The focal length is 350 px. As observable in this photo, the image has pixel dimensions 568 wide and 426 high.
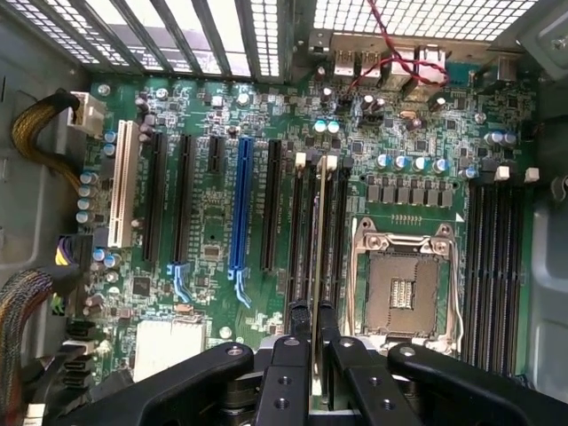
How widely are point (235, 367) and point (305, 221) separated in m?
0.155

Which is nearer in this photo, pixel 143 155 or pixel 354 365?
pixel 354 365

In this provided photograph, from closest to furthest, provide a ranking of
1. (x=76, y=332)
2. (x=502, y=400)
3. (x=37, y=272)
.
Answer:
1. (x=502, y=400)
2. (x=37, y=272)
3. (x=76, y=332)

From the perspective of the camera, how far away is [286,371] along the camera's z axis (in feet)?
0.302

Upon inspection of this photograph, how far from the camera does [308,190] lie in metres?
0.244

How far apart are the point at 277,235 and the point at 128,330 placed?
0.407ft

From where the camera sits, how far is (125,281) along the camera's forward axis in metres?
0.244

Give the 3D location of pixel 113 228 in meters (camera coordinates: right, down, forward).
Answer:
(-0.113, 0.008, 0.230)

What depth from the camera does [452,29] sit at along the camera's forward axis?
0.203 meters

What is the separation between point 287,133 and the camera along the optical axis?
0.248 m

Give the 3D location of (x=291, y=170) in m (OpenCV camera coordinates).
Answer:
(0.006, -0.032, 0.246)

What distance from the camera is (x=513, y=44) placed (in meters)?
0.214

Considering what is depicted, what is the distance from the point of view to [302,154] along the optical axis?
230 millimetres

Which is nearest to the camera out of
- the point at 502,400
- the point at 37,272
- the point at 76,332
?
the point at 502,400

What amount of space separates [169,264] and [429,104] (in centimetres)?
21.3

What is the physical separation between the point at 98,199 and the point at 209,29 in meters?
0.139

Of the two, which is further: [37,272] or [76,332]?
[76,332]

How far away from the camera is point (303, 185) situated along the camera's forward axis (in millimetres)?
244

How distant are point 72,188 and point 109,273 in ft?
0.214

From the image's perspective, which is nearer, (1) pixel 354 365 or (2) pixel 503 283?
(1) pixel 354 365

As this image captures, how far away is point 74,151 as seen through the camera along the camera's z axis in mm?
242

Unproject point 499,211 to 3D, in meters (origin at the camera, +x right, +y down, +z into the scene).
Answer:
(0.151, -0.004, 0.243)

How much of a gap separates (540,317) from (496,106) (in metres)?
0.151
